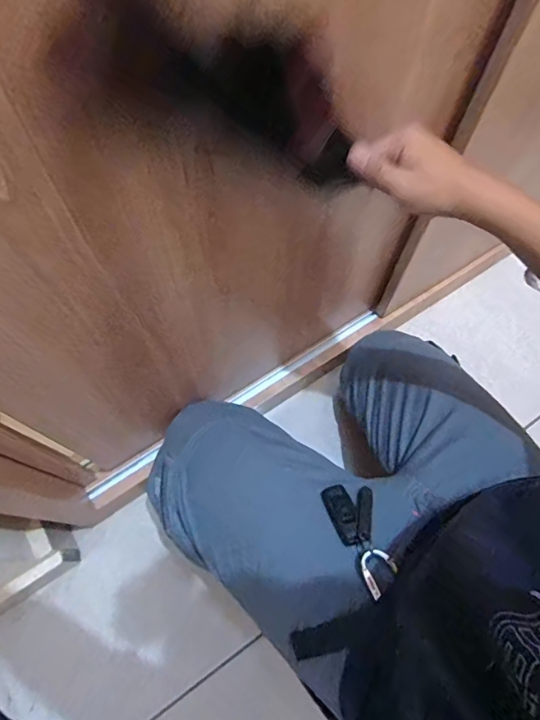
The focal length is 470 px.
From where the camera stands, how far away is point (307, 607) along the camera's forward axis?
1.593 feet

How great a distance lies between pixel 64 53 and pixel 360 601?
48.9 cm

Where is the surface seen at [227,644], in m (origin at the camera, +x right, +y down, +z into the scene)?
(-0.064, 0.434, 0.708)

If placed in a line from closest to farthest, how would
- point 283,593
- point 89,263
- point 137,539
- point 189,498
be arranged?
point 89,263 → point 283,593 → point 189,498 → point 137,539

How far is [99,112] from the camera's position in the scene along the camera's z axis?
0.835ft

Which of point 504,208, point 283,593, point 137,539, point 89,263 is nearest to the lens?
point 89,263

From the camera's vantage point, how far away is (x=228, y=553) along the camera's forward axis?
549mm

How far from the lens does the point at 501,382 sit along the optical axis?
0.88m

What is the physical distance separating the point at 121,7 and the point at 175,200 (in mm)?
131

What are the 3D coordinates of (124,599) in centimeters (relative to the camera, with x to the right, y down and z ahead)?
(-22.6, 37.2, 72.2)

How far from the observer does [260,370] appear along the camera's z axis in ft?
2.60

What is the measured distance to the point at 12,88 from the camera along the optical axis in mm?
222

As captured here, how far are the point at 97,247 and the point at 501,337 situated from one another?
792 millimetres

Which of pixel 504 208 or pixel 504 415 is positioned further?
pixel 504 415

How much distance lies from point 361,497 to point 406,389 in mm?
207

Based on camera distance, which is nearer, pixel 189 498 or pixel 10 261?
pixel 10 261

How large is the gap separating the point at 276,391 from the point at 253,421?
0.15 m

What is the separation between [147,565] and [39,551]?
16.4 cm

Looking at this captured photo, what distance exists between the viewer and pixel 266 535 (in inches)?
21.49

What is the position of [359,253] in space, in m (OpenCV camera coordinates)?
(0.152, -0.182, 0.797)

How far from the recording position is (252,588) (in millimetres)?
522

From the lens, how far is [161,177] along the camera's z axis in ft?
1.04

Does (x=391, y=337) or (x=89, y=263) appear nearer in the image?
(x=89, y=263)
